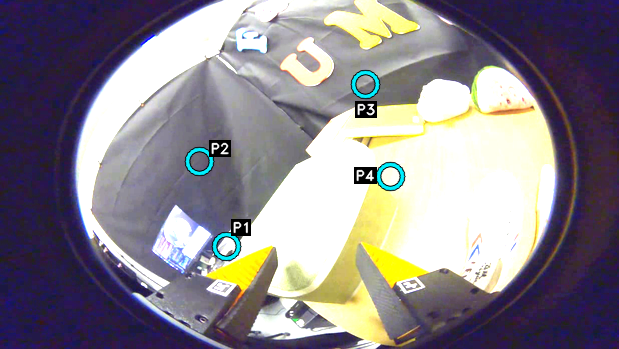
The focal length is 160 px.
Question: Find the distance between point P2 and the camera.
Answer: about 93.0 cm

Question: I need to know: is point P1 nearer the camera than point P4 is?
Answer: no

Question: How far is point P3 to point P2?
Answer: about 113.5 cm

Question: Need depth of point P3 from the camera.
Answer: about 61.2 cm

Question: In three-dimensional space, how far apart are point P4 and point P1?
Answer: about 104.4 cm

